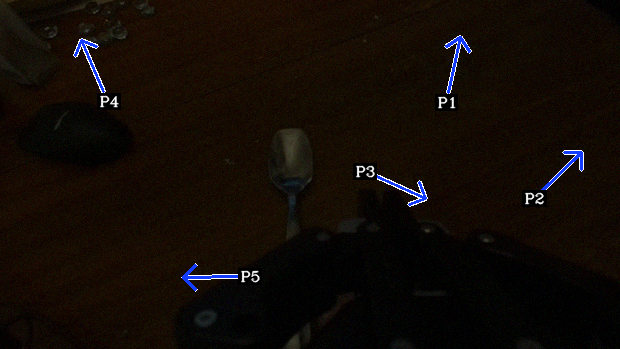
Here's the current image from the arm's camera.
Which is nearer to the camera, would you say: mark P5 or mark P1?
mark P5
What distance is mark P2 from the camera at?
roughly 29.7 centimeters
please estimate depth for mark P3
roughly 29.0 centimeters
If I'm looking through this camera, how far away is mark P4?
roughly 41.9 centimeters
